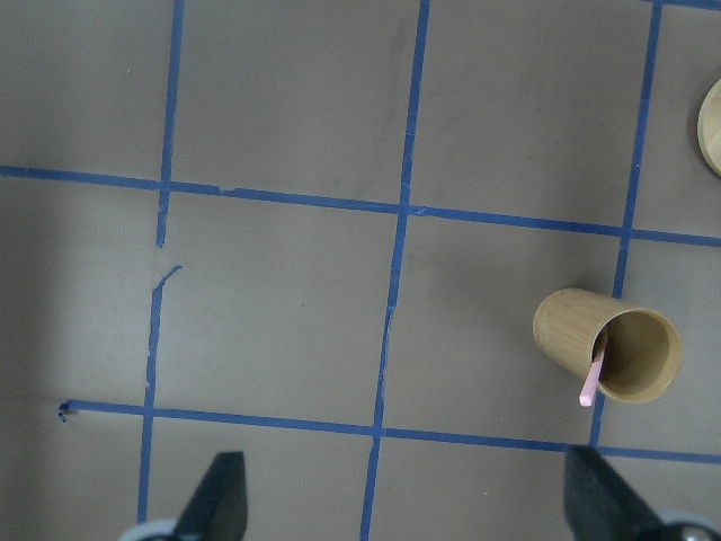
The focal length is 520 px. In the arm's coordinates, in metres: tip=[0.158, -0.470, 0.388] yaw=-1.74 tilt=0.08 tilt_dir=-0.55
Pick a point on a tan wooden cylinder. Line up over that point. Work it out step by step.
Tan wooden cylinder: at (642, 361)
Going straight down, the gripper lands at: (365, 312)
Error right in the image ≈ 0.246 m
Error up in the image ≈ -0.041 m
Image right, in the arm's axes = (cos(yaw), sin(yaw)) = (cos(-1.74), sin(-1.74)) = (-0.168, -0.986)
Image up, in the arm's axes = (-sin(yaw), cos(yaw)) = (0.986, -0.168)
Move = error right · image right + error up · image up = 0.246 · (-0.168, -0.986) + (-0.041) · (0.986, -0.168) = (-0.082, -0.236) m
Target = tip + move = (0.158, -0.470) + (-0.082, -0.236) = (0.076, -0.706) m
Distance to move = √((-0.082)² + (-0.236)²) = 0.250 m
Lined up before the move (within 0.02 m)? 0.250 ≥ 0.02, so no
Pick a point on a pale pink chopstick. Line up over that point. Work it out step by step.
Pale pink chopstick: at (587, 395)
Going straight down, the gripper lands at: (365, 312)
Error right in the image ≈ 0.142 m
Error up in the image ≈ -0.036 m
Image right, in the arm's axes = (cos(yaw), sin(yaw)) = (cos(-1.74), sin(-1.74)) = (-0.168, -0.986)
Image up, in the arm's axes = (-sin(yaw), cos(yaw)) = (0.986, -0.168)
Move = error right · image right + error up · image up = 0.142 · (-0.168, -0.986) + (-0.036) · (0.986, -0.168) = (-0.059, -0.134) m
Target = tip + move = (0.158, -0.470) + (-0.059, -0.134) = (0.099, -0.604) m
Distance to move = √((-0.059)² + (-0.134)²) = 0.146 m
Lined up before the move (within 0.02 m)? 0.146 ≥ 0.02, so no
